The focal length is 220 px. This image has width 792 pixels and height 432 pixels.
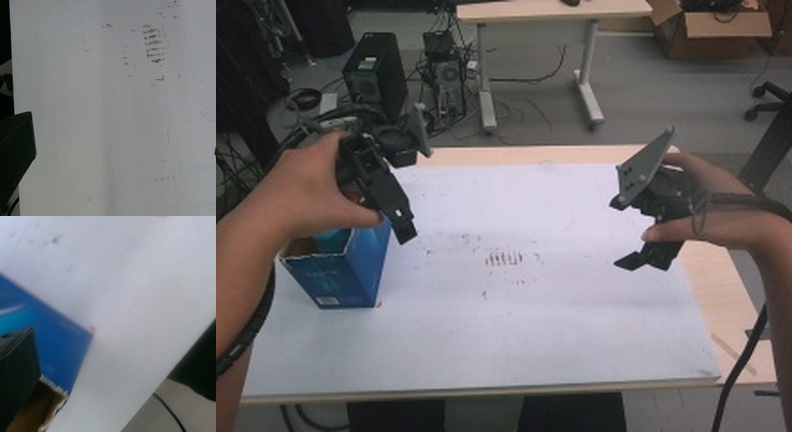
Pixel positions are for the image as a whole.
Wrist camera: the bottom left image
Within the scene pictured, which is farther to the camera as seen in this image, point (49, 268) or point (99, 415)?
point (99, 415)

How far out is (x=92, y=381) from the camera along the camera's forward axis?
1.203 ft

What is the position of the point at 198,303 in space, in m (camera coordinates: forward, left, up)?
(0.323, -0.137, 0.031)

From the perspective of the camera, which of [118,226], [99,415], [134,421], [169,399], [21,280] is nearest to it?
[118,226]

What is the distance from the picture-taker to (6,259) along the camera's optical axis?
0.320 metres

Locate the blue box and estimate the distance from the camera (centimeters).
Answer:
(11, 314), 24.4 centimeters

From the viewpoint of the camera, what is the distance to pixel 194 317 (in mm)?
330

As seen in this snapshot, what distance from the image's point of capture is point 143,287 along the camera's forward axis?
1.053 feet

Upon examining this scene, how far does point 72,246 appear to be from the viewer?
31.1cm

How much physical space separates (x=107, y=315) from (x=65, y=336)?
8.2cm

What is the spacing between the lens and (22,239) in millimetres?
312

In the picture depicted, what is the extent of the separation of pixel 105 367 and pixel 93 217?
224 mm

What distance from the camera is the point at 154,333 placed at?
1.114 feet

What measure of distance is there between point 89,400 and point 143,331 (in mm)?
153

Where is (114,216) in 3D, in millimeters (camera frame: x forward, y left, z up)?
(298, -9, 145)

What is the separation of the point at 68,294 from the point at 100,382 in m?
0.155

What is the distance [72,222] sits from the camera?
302 millimetres

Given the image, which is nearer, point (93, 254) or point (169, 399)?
point (93, 254)
